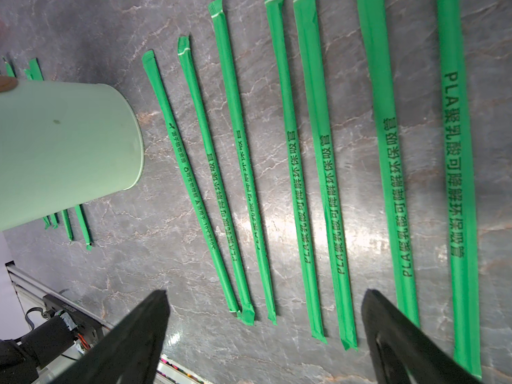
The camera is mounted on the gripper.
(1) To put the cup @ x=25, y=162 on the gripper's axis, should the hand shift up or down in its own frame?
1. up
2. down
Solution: 1
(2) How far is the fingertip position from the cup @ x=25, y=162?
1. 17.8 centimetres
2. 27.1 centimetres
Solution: 1
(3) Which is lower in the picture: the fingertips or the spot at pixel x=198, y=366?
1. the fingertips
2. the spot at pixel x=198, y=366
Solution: 2
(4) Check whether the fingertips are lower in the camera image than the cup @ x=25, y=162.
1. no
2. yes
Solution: 2
